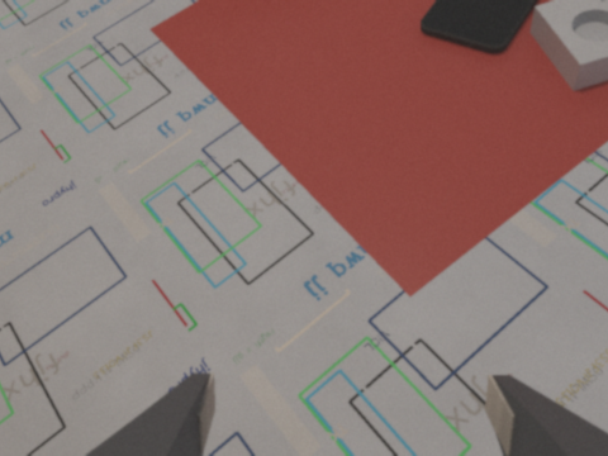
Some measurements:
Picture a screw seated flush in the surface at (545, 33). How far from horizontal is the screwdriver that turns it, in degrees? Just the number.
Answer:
0
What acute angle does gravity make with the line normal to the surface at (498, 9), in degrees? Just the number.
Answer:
0
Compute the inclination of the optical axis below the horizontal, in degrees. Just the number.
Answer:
56
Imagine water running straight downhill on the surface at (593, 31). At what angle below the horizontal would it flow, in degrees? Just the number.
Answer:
0
